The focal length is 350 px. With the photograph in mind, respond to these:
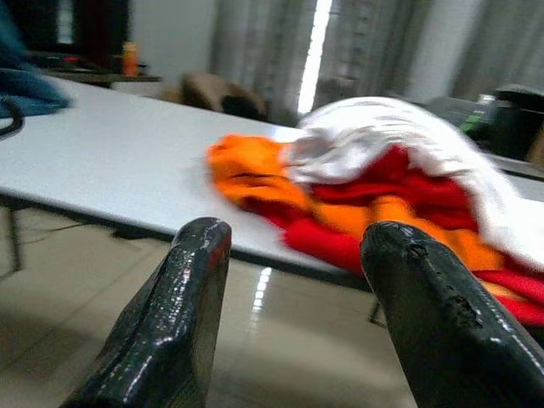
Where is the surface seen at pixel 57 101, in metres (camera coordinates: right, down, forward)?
(-0.412, -0.189, 0.655)

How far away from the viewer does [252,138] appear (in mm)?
490

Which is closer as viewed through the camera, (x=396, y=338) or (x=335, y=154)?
(x=396, y=338)

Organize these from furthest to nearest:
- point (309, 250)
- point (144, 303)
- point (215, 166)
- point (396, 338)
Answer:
point (215, 166) > point (309, 250) > point (396, 338) > point (144, 303)

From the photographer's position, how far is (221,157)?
43.4 cm

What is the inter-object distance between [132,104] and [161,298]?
887 millimetres

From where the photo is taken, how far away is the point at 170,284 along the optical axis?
0.065m

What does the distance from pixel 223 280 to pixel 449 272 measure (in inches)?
2.12

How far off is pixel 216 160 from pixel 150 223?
0.143m

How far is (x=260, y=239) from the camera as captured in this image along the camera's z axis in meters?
0.328

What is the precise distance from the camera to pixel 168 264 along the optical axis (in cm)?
7.0

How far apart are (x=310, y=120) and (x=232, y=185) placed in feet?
0.408

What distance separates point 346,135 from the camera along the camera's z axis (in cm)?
35.5

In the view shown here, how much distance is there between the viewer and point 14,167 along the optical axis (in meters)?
0.380

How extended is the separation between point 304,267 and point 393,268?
0.219 m

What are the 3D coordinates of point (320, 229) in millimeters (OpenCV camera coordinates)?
(44, 27, 322)

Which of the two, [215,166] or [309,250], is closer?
[309,250]

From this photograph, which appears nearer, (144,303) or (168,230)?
(144,303)

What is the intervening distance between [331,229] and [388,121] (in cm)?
13.2

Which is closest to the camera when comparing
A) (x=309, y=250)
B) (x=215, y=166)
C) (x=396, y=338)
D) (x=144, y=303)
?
(x=144, y=303)

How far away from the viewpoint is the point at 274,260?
0.304m

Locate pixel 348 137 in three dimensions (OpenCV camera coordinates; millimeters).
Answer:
(78, -65, 353)

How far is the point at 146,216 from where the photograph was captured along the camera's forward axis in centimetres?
33.1
